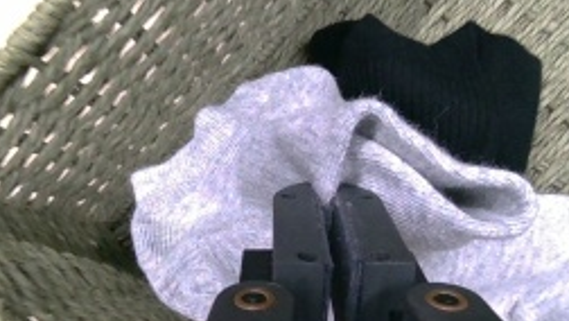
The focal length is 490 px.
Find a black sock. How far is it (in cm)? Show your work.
Position in the image: (443, 77)
Endpoints: (335, 23), (533, 122)
Apparent size = √((533 - 335)² + (122 - 23)²) = 221 px
Physical size ≈ 9.1 cm
Depth = focal length × physical size / apparent size = 490 × 9.1 / 221 = 20.2 cm
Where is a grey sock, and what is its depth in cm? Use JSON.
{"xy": [217, 193], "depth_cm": 15.2}
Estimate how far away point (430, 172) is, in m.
0.133
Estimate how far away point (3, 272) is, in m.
0.139
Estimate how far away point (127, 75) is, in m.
0.169
